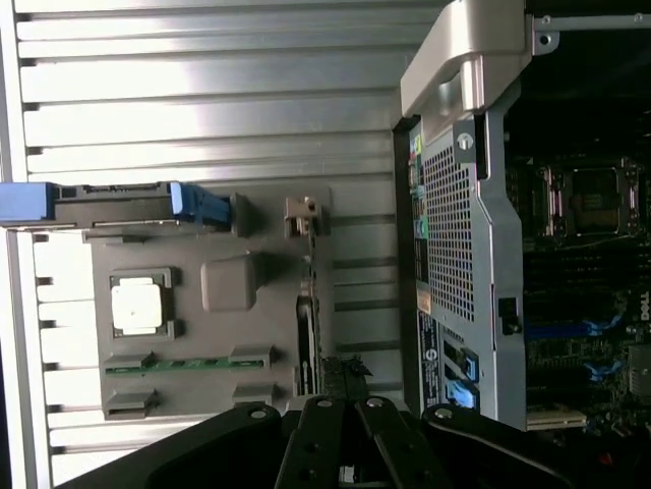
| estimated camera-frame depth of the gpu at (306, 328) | 0.30 m |
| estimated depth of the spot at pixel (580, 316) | 0.36 m |
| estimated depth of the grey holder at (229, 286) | 0.23 m |
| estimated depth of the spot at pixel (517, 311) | 0.21 m |
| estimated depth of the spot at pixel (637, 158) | 0.36 m |
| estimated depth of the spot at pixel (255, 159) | 0.37 m |
